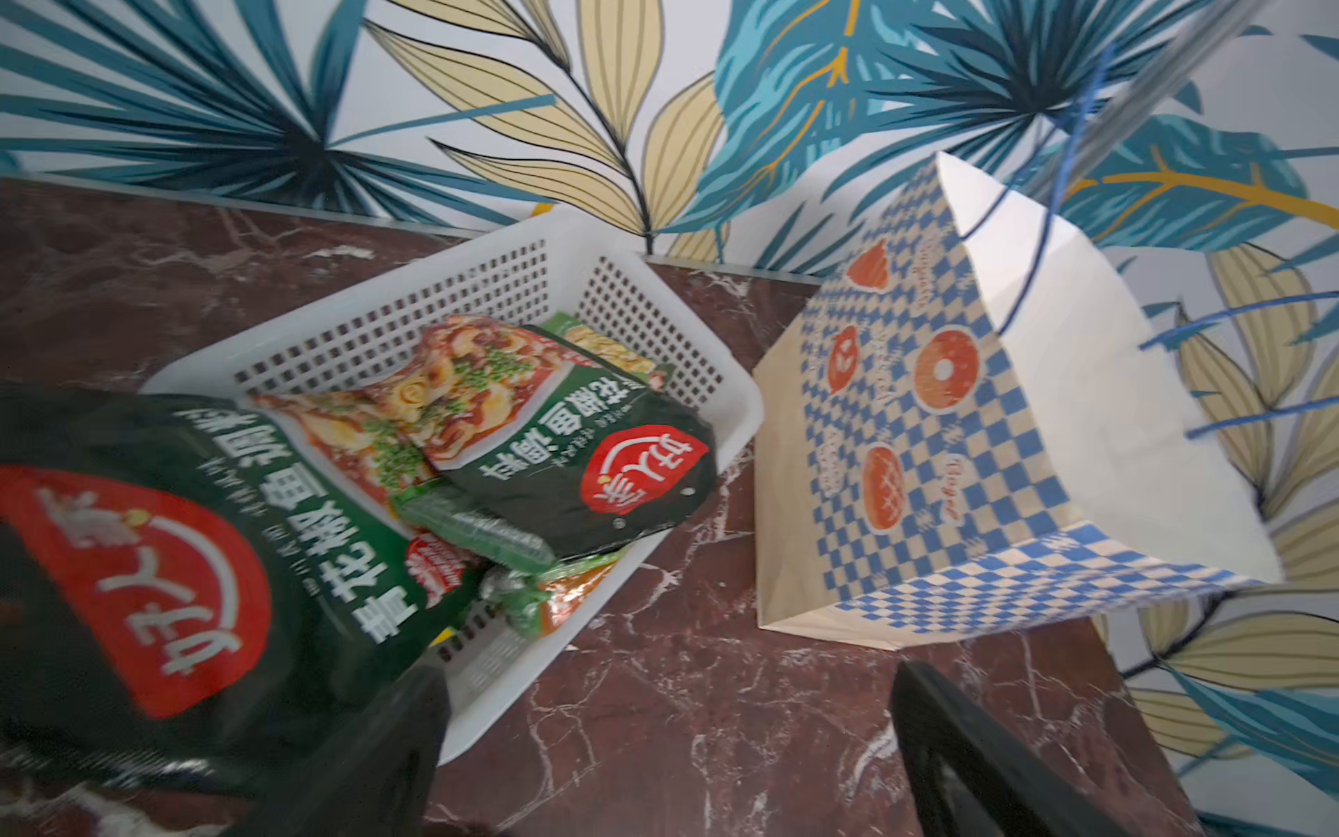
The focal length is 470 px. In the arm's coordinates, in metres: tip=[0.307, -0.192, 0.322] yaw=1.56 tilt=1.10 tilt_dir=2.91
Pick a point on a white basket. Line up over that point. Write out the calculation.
White basket: pixel (546, 266)
Where the gripper would land: (501, 728)
Gap right in the image: about -0.031 m (measured in the arm's xy plane; from this camera angle, the point appears right of the landing spot)
Gap up in the image: about 0.352 m
Image right, in the arm's axes = (cos(yaw), sin(yaw)) = (cos(1.56), sin(1.56)) = (0.011, 1.000)
Image up, in the arm's axes = (-sin(yaw), cos(yaw)) = (-1.000, 0.011)
Move = gap right * image right + gap up * image up = -0.031 * (0.011, 1.000) + 0.352 * (-1.000, 0.011) = (-0.352, -0.027) m
Goal = tip + move = (0.307, -0.192) + (-0.352, -0.027) = (-0.045, -0.219) m
Length of the move = sqrt((-0.352)^2 + (-0.027)^2) = 0.353 m
Lined up already (within 0.02 m)? 0.353 >= 0.02, so no
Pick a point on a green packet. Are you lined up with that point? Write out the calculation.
Green packet: pixel (653, 376)
Where the gripper would land: (501, 728)
Gap right in the image: about 0.078 m
Gap up in the image: about 0.255 m
Image right, in the arm's axes = (cos(yaw), sin(yaw)) = (cos(1.56), sin(1.56)) = (0.011, 1.000)
Image up, in the arm's axes = (-sin(yaw), cos(yaw)) = (-1.000, 0.011)
Move = gap right * image right + gap up * image up = 0.078 * (0.011, 1.000) + 0.255 * (-1.000, 0.011) = (-0.254, 0.081) m
Goal = tip + move = (0.307, -0.192) + (-0.254, 0.081) = (0.053, -0.111) m
Length of the move = sqrt((-0.254)^2 + 0.081^2) = 0.267 m
Lined up (within 0.02 m)? 0.267 >= 0.02, so no
